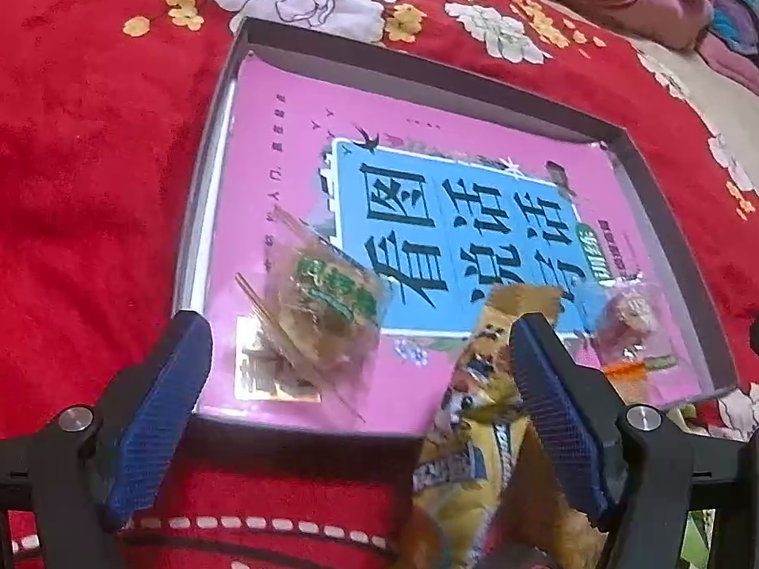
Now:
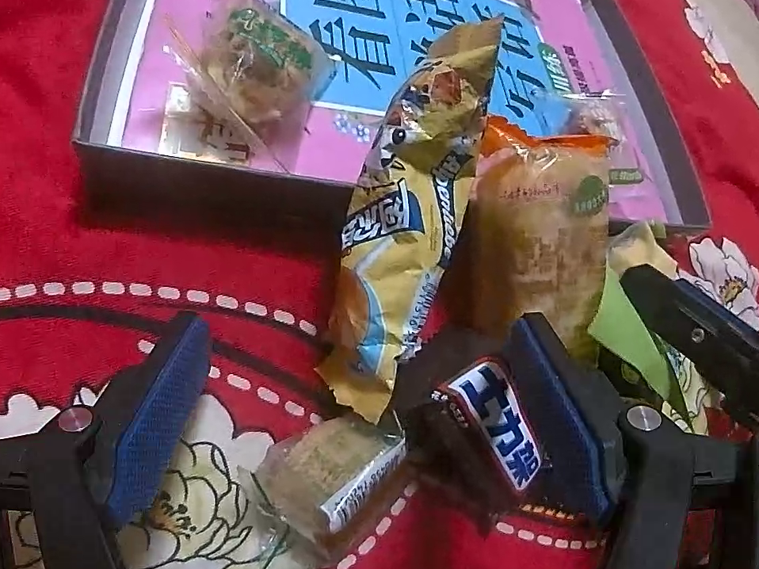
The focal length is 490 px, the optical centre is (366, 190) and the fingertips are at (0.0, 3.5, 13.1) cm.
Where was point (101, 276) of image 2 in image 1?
[194, 512]
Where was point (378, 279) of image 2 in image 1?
[448, 519]
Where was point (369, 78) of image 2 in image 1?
[424, 297]
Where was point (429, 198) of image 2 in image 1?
[491, 447]
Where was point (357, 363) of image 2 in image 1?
out of view
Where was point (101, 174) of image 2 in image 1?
[189, 427]
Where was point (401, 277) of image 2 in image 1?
[467, 516]
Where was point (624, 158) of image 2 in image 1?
[659, 346]
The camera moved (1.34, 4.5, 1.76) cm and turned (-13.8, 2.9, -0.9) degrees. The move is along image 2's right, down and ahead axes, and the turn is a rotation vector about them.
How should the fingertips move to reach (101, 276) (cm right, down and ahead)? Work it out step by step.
Same point in image 1: (194, 512)
Lens distortion: too large to triangulate
Depth ~ 12.7 cm
Right of the camera ~ -7.8 cm
Down from the camera ~ 2.5 cm
Offset = (right, down, depth) - fingertips = (-7.8, 2.5, 12.7) - (0.0, 3.5, 13.1) = (-7.8, -1.0, -0.4) cm
Between the fingers? no
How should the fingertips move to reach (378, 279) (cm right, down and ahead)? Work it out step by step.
Same point in image 1: (448, 519)
Lens distortion: too large to triangulate
Depth ~ 12.7 cm
Right of the camera = (x - centre x) * depth / focal length = (378 - 366) * 12.7 / 490 = 0.3 cm
Down from the camera = (y - centre y) * depth / focal length = (279 - 190) * 12.7 / 490 = 2.3 cm
Offset = (right, down, depth) - fingertips = (0.3, 2.3, 12.7) - (0.0, 3.5, 13.1) = (0.3, -1.2, -0.4) cm
Between the fingers? maybe
